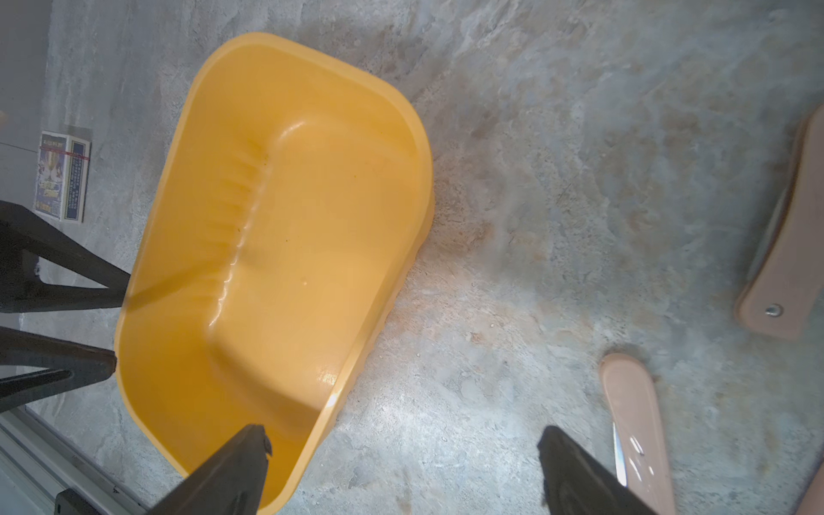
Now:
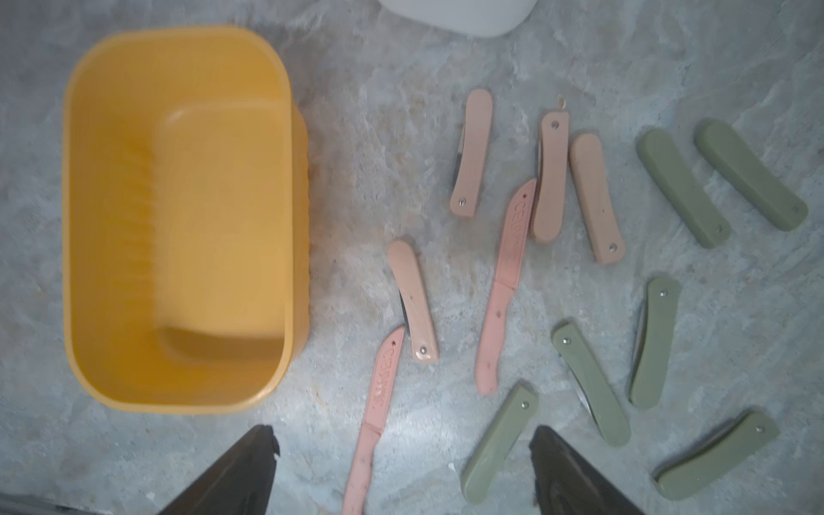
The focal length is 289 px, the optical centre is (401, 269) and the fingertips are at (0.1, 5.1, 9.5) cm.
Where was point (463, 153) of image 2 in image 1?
[788, 222]
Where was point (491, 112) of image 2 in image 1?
out of view
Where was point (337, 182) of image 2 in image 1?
[520, 249]
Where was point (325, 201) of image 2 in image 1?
[498, 275]
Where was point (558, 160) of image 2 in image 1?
out of view
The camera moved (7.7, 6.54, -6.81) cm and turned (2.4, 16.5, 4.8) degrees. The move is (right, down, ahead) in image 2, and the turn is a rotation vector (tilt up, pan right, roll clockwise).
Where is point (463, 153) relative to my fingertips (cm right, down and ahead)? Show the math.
In image 1: (788, 222)
Lens distortion: small
Without the rotation = (788, 222) rotated by (-2.4, -16.5, -4.8) degrees = (612, 224)
Shift in x = 612 - 463 = 149 px
Pixels from centre = 612 - 401 = 211 px
Depth = (focal length * move right - pixels from centre * move ahead) / shift = (289 * 7.7 - 211 * (-6.81)) / 149 = (2225.3 - (-1436.91)) / 149 = 3662.21 / 149 = 24.6 cm
Right of the camera ~ 5.3 cm
Down from the camera ~ -9.2 cm
From the fingertips = (right, down, depth) - fingertips = (5.3, -9.2, 24.6) - (0.1, 5.1, 9.5) = (5.2, -14.3, 15.1) cm
Between the fingers? no
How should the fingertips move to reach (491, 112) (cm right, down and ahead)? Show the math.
In image 1: out of view, so can't triangulate
Depth ~ 24.3 cm
Right of the camera ~ 7.6 cm
Down from the camera ~ -12.3 cm
From the fingertips = (right, down, depth) - fingertips = (7.6, -12.3, 24.3) - (0.1, 5.1, 9.5) = (7.5, -17.4, 14.8) cm
Between the fingers? no
